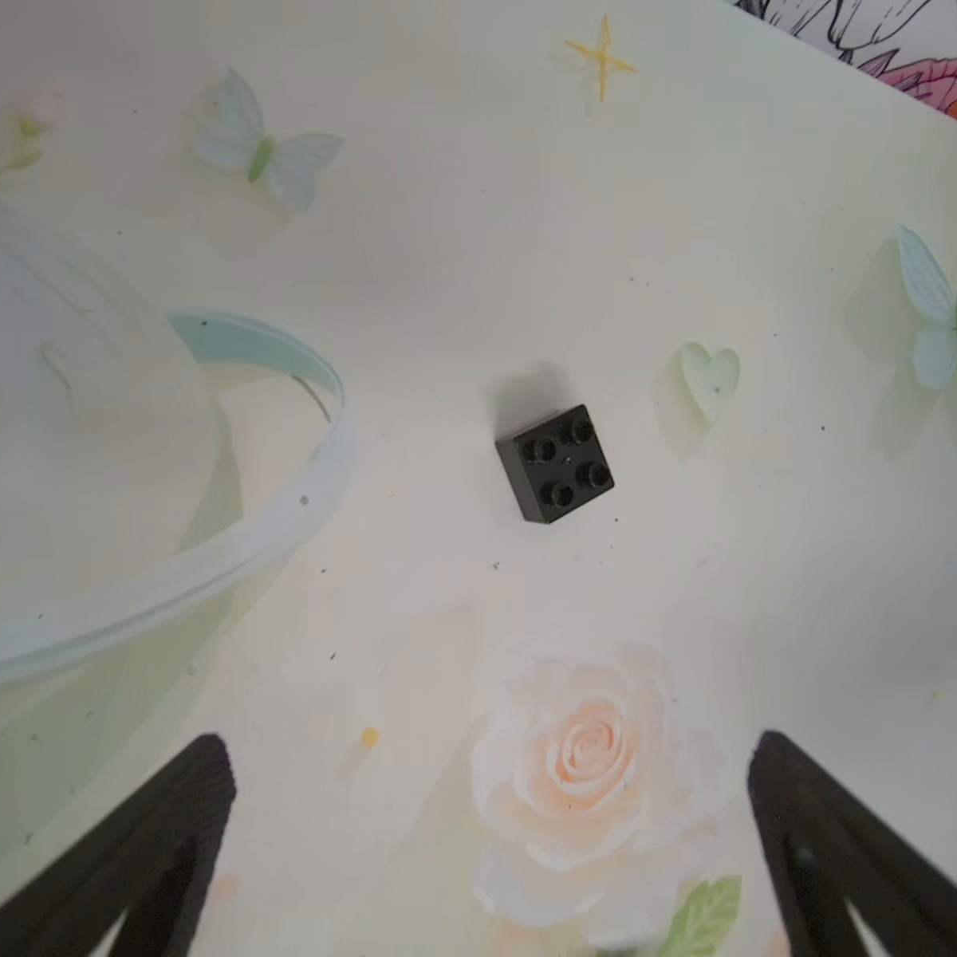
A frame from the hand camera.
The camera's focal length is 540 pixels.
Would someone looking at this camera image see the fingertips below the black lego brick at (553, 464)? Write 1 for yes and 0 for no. 1.
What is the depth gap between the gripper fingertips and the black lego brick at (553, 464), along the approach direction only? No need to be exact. 11 cm.
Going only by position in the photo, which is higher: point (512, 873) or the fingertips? The fingertips.
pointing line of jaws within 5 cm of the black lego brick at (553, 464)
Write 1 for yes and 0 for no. 1
